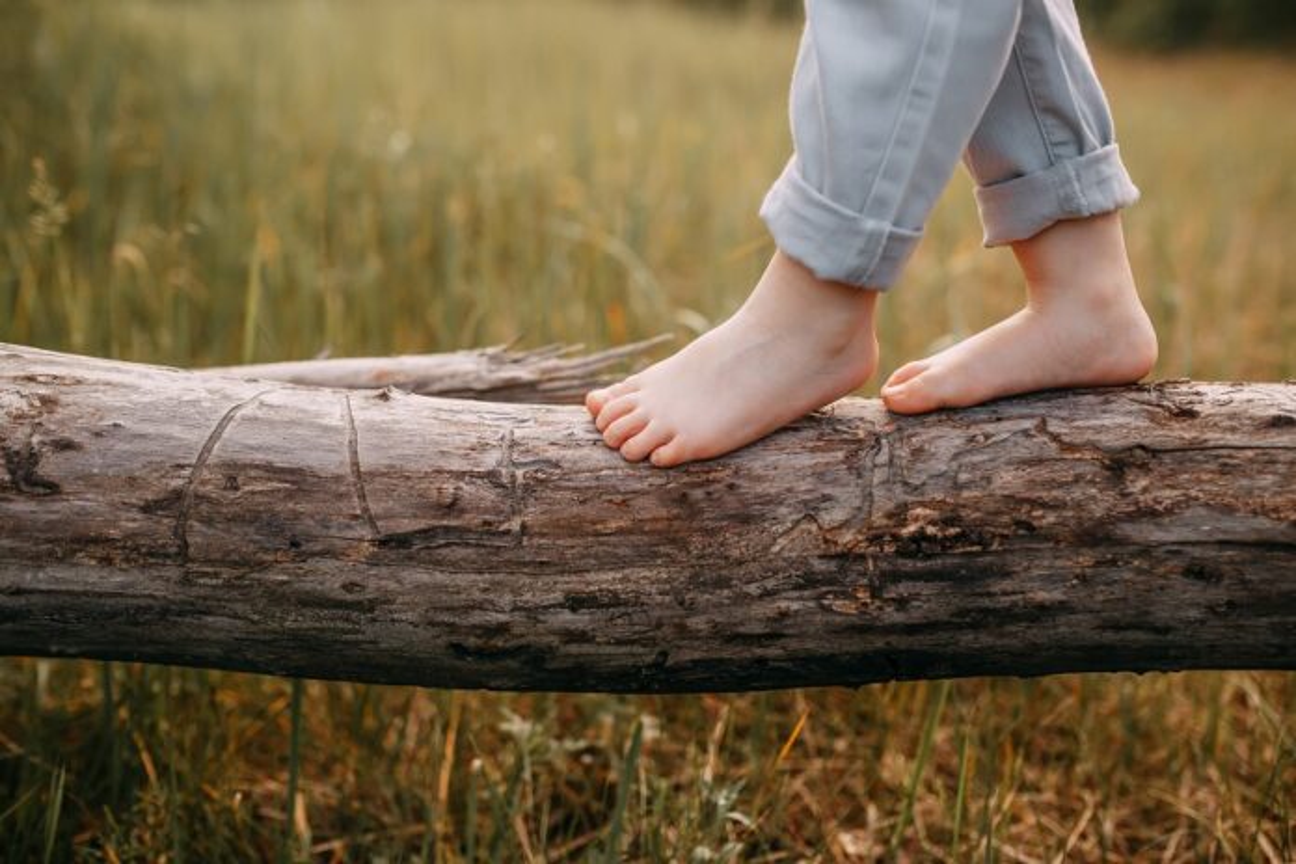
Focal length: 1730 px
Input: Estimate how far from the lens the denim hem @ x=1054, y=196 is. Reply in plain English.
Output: Close to 983mm.
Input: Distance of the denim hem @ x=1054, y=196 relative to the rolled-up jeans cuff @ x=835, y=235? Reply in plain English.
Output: They're about 140mm apart.
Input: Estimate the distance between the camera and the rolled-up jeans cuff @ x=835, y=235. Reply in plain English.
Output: Roughly 937mm from the viewpoint.
